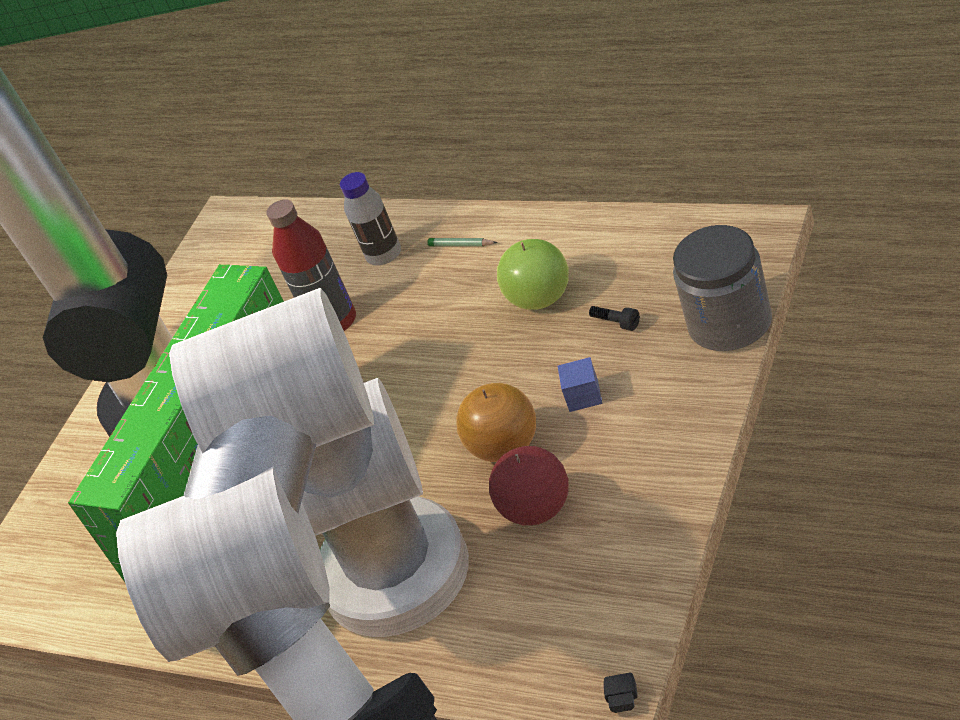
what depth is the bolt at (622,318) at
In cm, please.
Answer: about 164 centimetres
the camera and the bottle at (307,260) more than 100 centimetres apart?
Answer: yes
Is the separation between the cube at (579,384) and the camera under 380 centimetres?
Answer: yes
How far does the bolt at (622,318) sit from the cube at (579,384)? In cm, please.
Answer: about 11 centimetres
